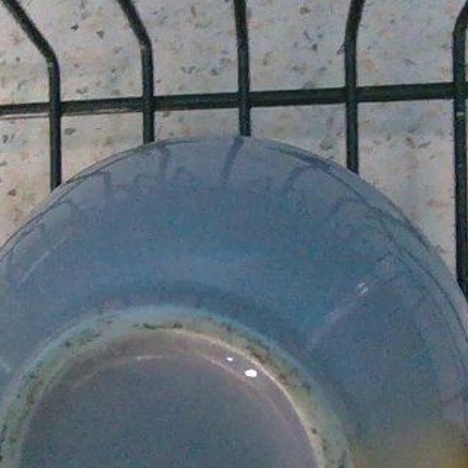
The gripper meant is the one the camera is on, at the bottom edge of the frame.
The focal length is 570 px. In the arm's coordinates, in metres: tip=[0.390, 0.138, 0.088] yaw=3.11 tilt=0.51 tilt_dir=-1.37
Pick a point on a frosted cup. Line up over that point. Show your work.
Frosted cup: at (216, 387)
Spot straight below the gripper: (216, 459)
Gap right in the image: about 0.002 m
Gap up in the image: about 0.016 m
Image right, in the arm's axes = (cos(yaw), sin(yaw)) = (cos(3.11), sin(3.11)) = (-1.000, 0.032)
Image up, in the arm's axes = (-sin(yaw), cos(yaw)) = (-0.032, -1.000)
Move = gap right * image right + gap up * image up = 0.002 * (-1.000, 0.032) + 0.016 * (-0.032, -1.000) = (-0.003, -0.016) m
New position = tip + move = (0.390, 0.138) + (-0.003, -0.016) = (0.387, 0.122) m
Length of the move = sqrt((-0.003)^2 + (-0.016)^2) = 0.016 m
Lined up before moving (within 0.02 m)? 0.016 < 0.02, so yes
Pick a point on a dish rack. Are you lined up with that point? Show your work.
Dish rack: at (462, 96)
Spot straight below the gripper: (216, 459)
Gap right in the image: about 0.057 m
Gap up in the image: about 0.075 m
Image right, in the arm's axes = (cos(yaw), sin(yaw)) = (cos(3.11), sin(3.11)) = (-1.000, 0.032)
Image up, in the arm's axes = (-sin(yaw), cos(yaw)) = (-0.032, -1.000)
Move = gap right * image right + gap up * image up = 0.057 * (-1.000, 0.032) + 0.075 * (-0.032, -1.000) = (-0.059, -0.073) m
New position = tip + move = (0.390, 0.138) + (-0.059, -0.073) = (0.331, 0.065) m
Length of the move = sqrt((-0.059)^2 + (-0.073)^2) = 0.094 m
Lined up (within 0.02 m)? 0.094 >= 0.02, so no
